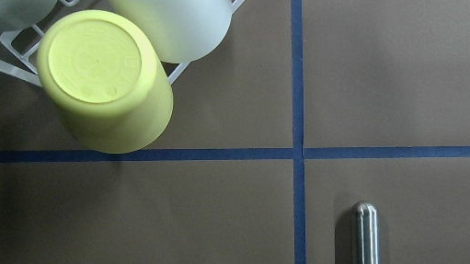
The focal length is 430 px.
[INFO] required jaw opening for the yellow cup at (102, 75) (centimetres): 5.6
